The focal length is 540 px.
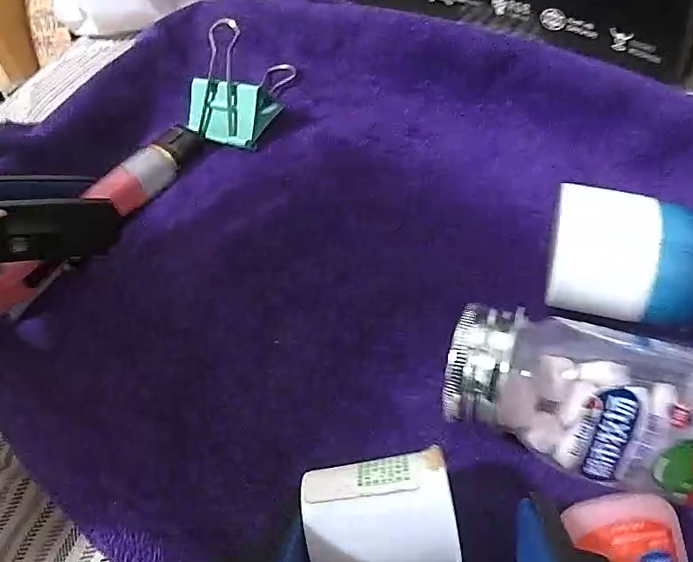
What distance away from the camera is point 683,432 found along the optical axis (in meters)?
0.095

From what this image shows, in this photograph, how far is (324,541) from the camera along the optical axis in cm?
10.1

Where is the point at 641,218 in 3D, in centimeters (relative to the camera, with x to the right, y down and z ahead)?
(7.4, -1.8, 12.4)

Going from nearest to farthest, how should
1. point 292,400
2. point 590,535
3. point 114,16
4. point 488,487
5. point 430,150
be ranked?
1. point 590,535
2. point 488,487
3. point 292,400
4. point 430,150
5. point 114,16

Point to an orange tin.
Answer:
[630, 548]

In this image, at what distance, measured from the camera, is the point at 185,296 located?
0.597ft

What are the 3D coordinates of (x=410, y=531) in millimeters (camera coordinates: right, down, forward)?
(12, 49, 98)

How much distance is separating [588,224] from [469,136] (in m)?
0.084

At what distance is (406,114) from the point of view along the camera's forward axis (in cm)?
21.4

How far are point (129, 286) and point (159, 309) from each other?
2.0cm

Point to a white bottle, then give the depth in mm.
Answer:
[383, 530], 99 mm

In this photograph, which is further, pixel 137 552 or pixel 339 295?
pixel 339 295

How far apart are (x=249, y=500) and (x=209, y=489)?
13mm

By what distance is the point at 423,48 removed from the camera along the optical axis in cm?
20.7

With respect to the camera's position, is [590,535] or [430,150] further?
[430,150]

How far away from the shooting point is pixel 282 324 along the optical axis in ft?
0.547

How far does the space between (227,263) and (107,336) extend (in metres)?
0.051

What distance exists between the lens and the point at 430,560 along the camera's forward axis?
0.097 metres

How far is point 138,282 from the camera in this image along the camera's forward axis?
0.626 ft
